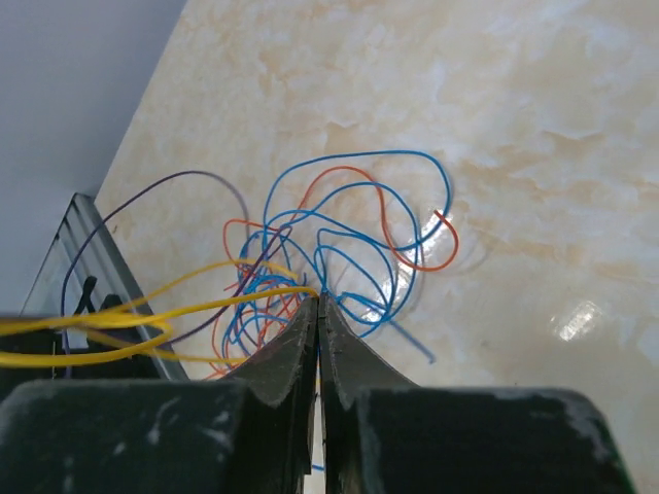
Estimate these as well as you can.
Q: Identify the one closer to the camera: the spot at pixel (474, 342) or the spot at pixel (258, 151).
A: spot at pixel (474, 342)
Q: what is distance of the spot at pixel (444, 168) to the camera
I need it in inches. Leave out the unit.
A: 9.5
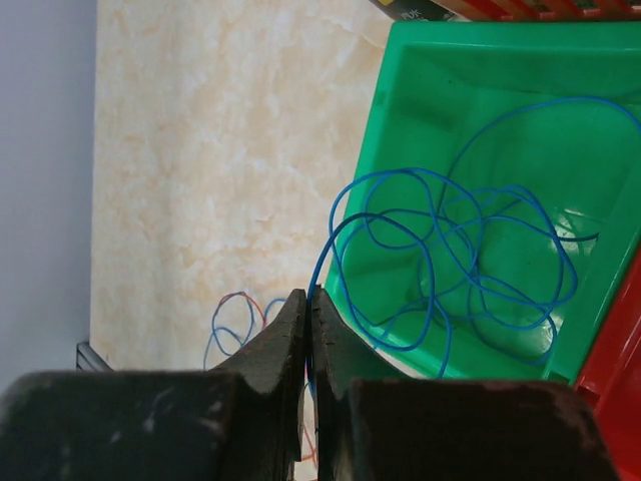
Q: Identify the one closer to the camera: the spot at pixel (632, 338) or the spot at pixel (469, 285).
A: spot at pixel (632, 338)
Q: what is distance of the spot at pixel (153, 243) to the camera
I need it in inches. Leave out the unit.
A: 20.7
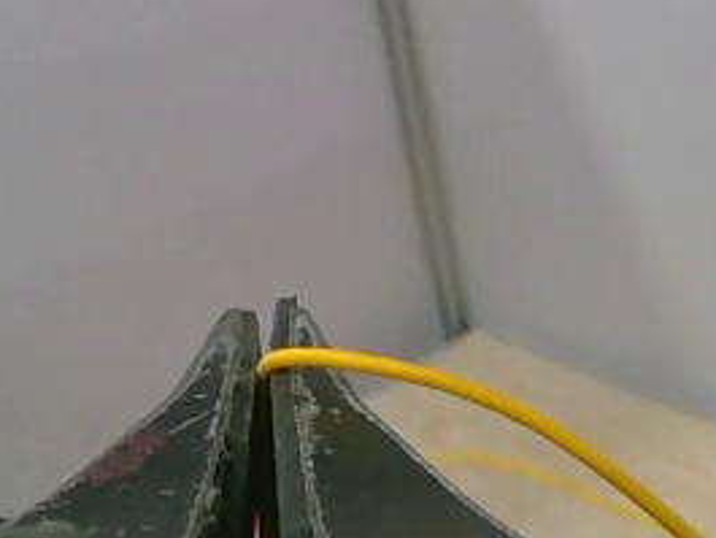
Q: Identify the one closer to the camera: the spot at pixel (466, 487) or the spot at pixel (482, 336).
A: spot at pixel (466, 487)
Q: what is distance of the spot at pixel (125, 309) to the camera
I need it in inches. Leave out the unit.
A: 41.2
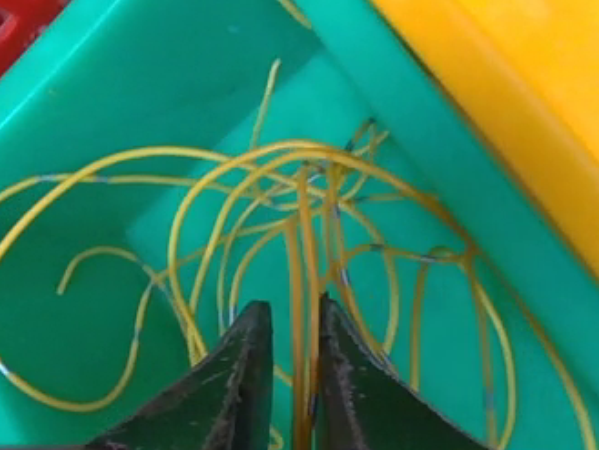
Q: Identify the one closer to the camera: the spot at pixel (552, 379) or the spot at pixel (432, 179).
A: spot at pixel (432, 179)
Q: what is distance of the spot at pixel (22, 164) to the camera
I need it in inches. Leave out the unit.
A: 6.6
